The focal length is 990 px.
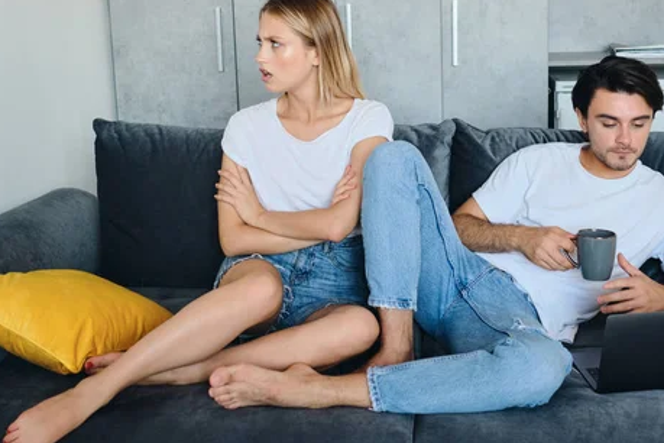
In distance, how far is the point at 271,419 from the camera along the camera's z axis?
186 centimetres

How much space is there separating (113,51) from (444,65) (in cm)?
139

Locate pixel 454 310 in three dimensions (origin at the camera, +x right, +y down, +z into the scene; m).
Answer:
(0.27, 0.20, 2.20)

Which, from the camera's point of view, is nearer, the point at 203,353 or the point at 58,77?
the point at 203,353

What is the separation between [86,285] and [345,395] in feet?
2.19

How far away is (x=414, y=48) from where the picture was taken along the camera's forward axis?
160 inches

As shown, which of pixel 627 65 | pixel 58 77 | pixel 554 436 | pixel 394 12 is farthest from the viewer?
pixel 394 12

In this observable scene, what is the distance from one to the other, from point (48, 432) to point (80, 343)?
0.27 metres

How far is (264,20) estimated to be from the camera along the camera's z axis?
2.35 metres

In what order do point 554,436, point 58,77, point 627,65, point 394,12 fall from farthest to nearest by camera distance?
point 394,12
point 58,77
point 627,65
point 554,436

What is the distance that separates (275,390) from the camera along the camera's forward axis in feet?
6.23

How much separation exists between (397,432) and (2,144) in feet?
5.29

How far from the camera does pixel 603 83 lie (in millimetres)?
2237

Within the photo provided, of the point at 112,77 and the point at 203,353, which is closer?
the point at 203,353

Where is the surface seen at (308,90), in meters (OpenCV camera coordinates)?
(-0.06, -0.32, 2.39)

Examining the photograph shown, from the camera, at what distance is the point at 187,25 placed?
162 inches

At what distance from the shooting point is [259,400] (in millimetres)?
1909

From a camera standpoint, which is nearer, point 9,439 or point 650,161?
point 9,439

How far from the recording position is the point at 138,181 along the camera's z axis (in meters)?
2.61

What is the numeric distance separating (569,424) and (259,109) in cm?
109

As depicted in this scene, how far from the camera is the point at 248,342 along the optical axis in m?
2.15

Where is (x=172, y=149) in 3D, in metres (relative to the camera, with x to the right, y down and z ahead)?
(-0.42, -0.19, 2.62)

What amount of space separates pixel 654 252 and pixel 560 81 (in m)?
1.89
